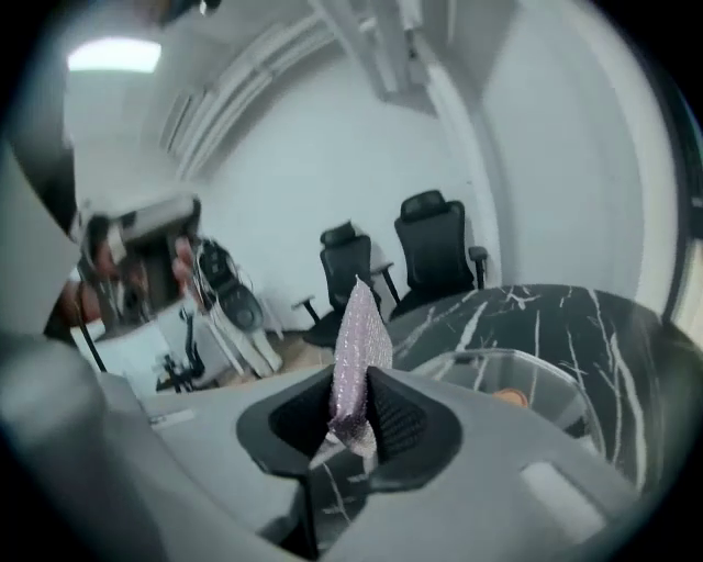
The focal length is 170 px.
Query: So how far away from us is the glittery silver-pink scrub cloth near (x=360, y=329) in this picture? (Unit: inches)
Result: About 4.3 inches
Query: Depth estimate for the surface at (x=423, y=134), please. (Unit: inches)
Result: About 36.7 inches
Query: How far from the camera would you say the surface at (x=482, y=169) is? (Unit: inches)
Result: About 22.6 inches
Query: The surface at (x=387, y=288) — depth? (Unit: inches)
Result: About 53.2 inches
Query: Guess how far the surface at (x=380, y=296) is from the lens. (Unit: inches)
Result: About 54.2 inches
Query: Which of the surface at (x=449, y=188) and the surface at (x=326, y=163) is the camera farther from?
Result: The surface at (x=326, y=163)
